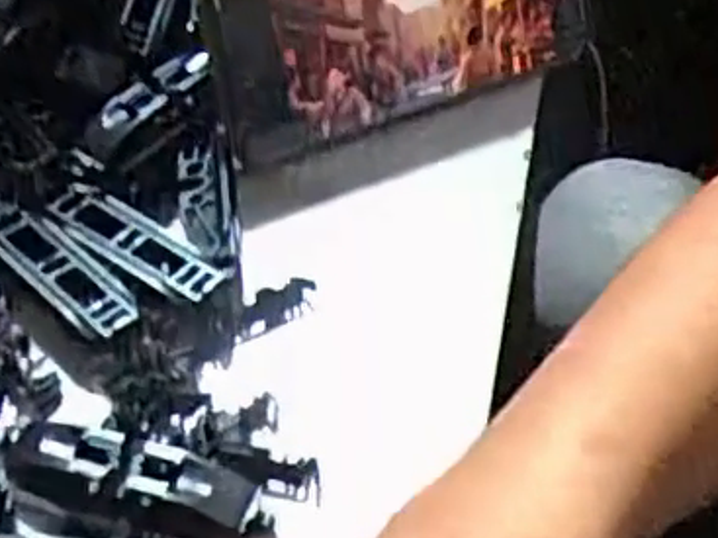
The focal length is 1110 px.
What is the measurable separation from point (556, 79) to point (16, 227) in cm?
23.2

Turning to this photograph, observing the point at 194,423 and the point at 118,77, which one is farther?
the point at 118,77

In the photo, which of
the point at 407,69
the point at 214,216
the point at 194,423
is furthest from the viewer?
the point at 407,69

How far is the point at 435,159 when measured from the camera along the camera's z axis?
450 millimetres

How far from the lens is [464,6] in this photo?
438mm

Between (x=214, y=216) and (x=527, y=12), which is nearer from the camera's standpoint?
(x=214, y=216)

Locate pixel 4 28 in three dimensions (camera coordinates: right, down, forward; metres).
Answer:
(-0.129, -0.089, 0.422)

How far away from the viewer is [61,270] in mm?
379

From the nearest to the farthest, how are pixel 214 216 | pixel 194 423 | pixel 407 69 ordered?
pixel 194 423 → pixel 214 216 → pixel 407 69

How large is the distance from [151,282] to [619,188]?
18.4cm

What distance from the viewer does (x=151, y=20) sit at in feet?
1.473

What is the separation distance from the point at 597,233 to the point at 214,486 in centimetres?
17.9

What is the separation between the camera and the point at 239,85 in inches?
16.52

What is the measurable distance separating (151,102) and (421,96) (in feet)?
0.352

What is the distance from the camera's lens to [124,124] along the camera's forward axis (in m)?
0.405

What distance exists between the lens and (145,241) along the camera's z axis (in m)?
0.388

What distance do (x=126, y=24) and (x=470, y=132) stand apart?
0.471 feet

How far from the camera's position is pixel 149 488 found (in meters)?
0.326

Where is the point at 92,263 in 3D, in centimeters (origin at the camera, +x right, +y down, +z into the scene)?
(-8.8, -0.2, 38.1)

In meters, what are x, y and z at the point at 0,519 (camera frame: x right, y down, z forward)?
(-0.099, 0.070, 0.327)

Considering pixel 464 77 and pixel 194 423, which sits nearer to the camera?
pixel 194 423

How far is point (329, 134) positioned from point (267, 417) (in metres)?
0.129

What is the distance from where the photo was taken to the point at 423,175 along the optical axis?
435 mm
